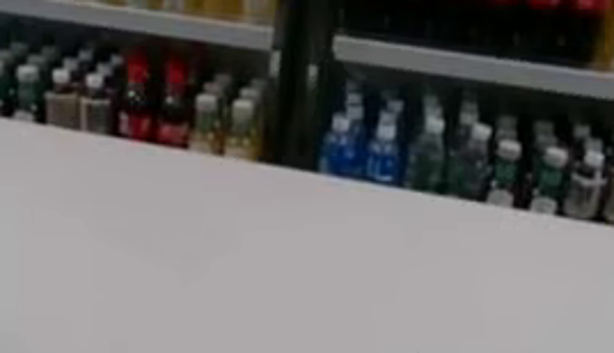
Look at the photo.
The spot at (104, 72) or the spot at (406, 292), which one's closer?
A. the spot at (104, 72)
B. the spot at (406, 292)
B
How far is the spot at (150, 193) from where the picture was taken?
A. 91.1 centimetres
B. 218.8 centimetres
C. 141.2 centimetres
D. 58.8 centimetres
D
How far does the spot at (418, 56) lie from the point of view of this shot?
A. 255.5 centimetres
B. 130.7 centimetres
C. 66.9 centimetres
B
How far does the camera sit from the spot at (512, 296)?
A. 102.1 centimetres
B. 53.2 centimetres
B
